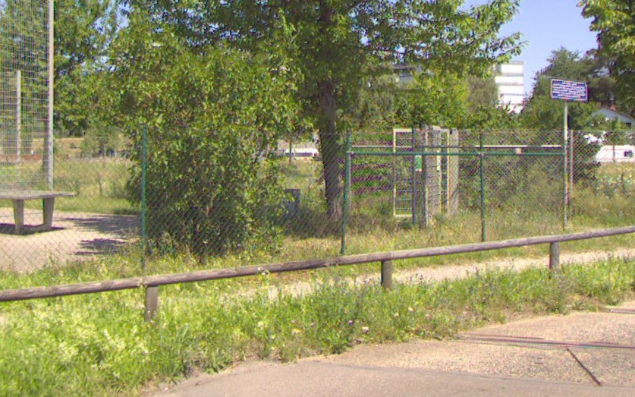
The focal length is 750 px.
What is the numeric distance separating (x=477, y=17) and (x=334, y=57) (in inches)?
127

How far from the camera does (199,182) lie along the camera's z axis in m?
10.6

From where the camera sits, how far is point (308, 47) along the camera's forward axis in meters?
13.4

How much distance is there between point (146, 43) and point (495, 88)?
13010mm

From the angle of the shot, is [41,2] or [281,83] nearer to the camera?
[281,83]

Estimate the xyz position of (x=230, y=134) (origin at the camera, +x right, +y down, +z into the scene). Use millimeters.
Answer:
(-1115, -769, 9407)

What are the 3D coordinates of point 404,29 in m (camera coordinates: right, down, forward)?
(1.59, -3.06, 14.30)

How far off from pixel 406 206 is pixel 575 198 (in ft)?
12.2

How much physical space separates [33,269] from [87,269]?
27.7 inches

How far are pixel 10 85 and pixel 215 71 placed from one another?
19325 mm

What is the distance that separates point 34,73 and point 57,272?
1910cm

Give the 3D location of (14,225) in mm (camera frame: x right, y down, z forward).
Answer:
(-5900, 543, 13930)

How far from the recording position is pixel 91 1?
27.5 meters

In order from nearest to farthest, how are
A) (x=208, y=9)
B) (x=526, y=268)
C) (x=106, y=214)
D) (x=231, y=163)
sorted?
1. (x=526, y=268)
2. (x=231, y=163)
3. (x=208, y=9)
4. (x=106, y=214)

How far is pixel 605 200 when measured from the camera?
699 inches

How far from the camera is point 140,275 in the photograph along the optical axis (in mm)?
8178

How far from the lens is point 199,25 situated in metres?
13.5

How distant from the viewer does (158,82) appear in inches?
401

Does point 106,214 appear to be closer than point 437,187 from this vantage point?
Yes

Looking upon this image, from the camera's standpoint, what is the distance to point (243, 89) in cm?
970

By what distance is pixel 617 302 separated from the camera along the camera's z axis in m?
8.00

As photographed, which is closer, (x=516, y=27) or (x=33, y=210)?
(x=516, y=27)

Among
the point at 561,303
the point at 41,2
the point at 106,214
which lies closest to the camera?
the point at 561,303
